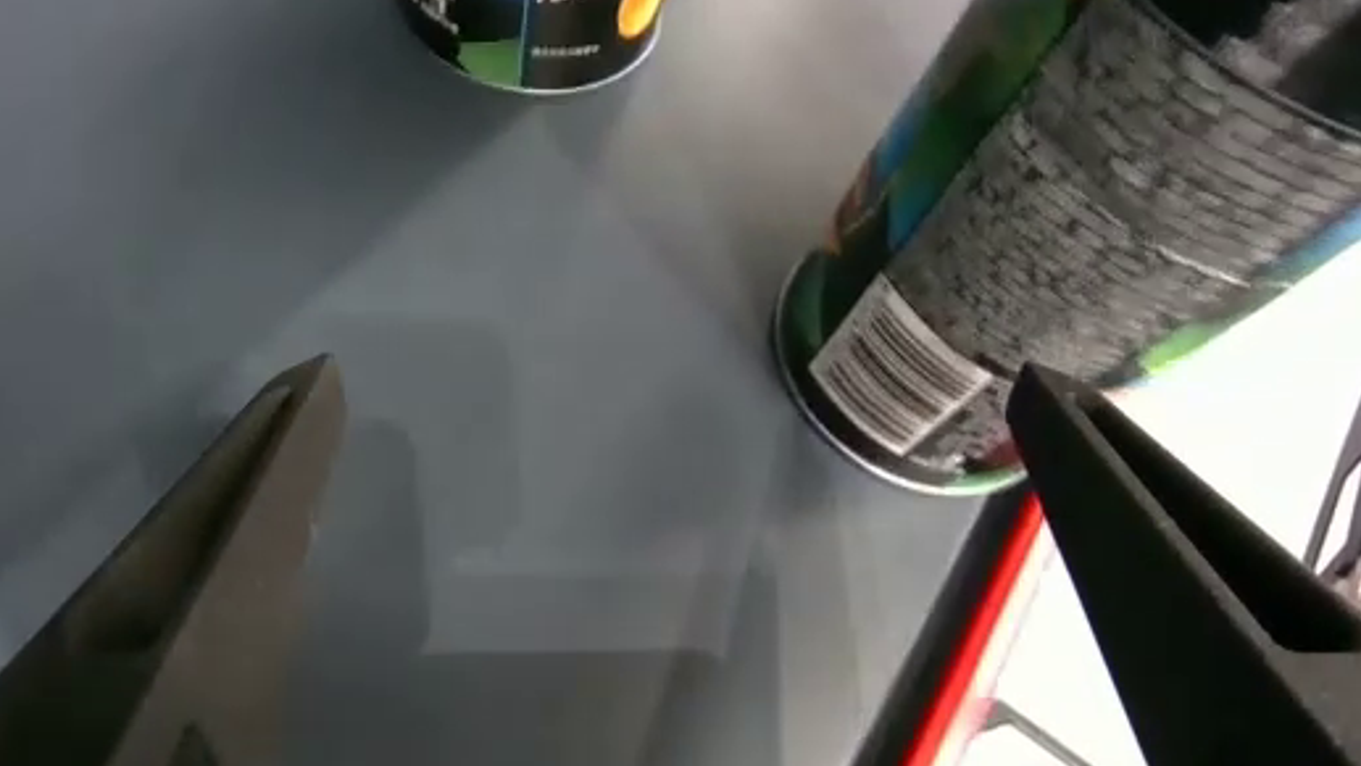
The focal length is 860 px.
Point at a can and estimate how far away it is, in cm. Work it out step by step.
Pixel: (533, 9)
Edge pixels: (409, 17), (659, 17)
Size in pixels = 659 − 409 = 250 px
Actual size ≈ 5.6 cm
Distance = focal length × actual size / size in pixels = 860 × 5.6 / 250 = 19.3 cm
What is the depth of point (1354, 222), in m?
0.10
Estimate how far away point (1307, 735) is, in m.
0.07
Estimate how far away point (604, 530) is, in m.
0.15
